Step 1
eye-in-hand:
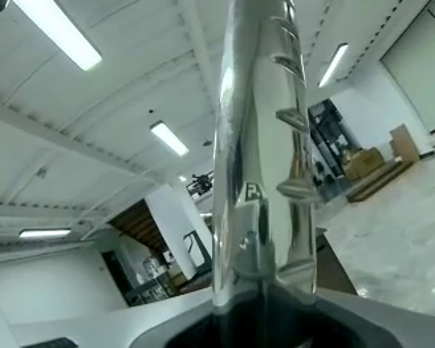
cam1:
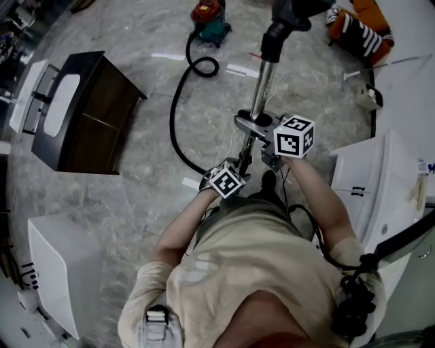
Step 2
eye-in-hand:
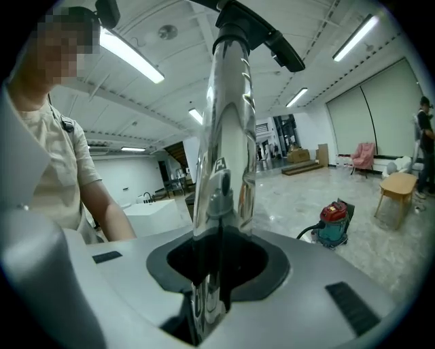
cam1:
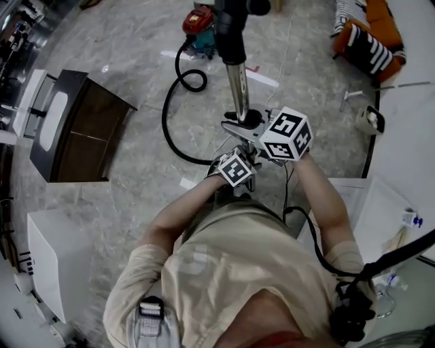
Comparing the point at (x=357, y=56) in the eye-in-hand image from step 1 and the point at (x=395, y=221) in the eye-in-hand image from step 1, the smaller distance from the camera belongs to the point at (x=395, y=221) in the eye-in-hand image from step 1.
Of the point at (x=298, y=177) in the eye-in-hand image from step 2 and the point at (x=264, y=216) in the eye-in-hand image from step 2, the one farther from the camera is the point at (x=298, y=177) in the eye-in-hand image from step 2.
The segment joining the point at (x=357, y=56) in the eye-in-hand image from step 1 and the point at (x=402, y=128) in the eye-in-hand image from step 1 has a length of 2.06 meters.
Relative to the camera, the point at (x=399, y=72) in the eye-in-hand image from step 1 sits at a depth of 3.09 meters.
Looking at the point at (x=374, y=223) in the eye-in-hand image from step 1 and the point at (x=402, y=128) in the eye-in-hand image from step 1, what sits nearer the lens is the point at (x=374, y=223) in the eye-in-hand image from step 1.
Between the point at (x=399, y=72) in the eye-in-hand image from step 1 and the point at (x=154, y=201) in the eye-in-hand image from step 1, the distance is 6.49 meters.
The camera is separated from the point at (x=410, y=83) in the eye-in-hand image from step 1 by 2.94 meters.
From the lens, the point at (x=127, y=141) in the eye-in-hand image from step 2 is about 3.02 meters away.
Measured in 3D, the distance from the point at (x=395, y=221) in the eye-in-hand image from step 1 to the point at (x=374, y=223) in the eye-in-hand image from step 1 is 0.38 meters.
